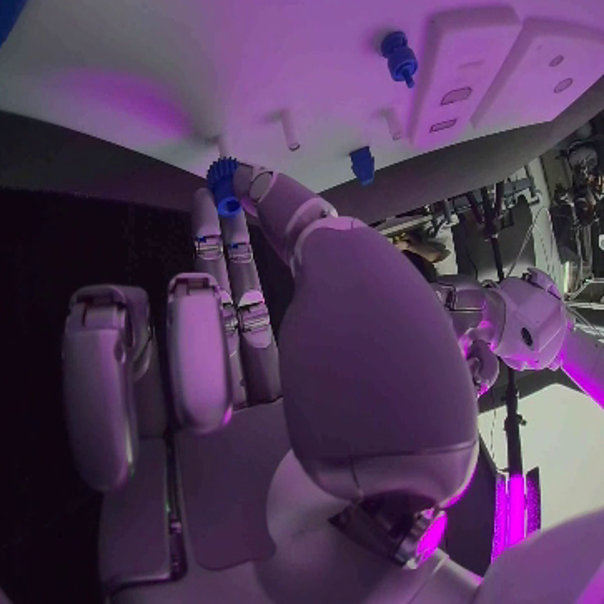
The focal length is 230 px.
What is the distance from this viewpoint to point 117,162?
9.6cm

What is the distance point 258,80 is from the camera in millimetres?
80

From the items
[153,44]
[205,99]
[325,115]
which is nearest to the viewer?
[153,44]

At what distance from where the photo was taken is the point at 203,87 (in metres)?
0.073

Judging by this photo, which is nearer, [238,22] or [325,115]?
[238,22]

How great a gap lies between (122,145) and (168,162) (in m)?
0.033

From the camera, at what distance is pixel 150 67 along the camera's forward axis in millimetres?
52

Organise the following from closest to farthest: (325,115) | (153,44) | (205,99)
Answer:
(153,44) < (205,99) < (325,115)

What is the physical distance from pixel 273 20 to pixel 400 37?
2.28 inches

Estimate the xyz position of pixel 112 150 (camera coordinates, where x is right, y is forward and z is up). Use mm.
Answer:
(-107, 85, 66)

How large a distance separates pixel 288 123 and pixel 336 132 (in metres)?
0.047

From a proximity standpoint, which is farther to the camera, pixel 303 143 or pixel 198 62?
pixel 303 143

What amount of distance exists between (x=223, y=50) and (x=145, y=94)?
0.037 metres

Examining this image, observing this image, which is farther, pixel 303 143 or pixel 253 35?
pixel 303 143

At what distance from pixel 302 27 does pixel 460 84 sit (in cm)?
10.3

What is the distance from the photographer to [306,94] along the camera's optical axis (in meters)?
0.097

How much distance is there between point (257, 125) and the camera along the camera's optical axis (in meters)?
0.111

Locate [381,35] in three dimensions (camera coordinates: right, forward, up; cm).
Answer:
(3.8, 6.7, 9.3)

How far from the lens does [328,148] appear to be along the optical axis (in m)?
0.161

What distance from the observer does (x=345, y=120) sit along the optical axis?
5.05 inches

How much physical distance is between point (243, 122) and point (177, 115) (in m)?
0.038

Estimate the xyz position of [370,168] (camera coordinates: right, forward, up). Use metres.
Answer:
(0.059, 0.171, 0.089)

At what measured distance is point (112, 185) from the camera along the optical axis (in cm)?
11.3
